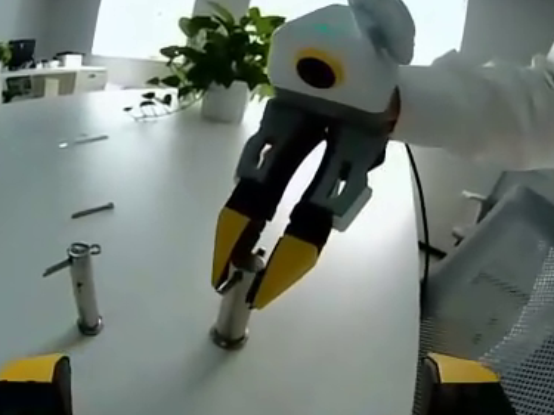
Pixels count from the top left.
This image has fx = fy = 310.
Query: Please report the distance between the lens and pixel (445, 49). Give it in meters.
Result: Roughly 1.939 meters.
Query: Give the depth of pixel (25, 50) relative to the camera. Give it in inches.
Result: Maybe 91.4 inches.
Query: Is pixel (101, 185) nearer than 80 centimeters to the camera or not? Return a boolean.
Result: true
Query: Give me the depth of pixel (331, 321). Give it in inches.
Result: 9.5 inches, roughly.
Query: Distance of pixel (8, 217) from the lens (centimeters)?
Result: 23.3 centimeters or so.
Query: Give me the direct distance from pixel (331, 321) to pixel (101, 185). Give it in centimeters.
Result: 31.0 centimeters or so.
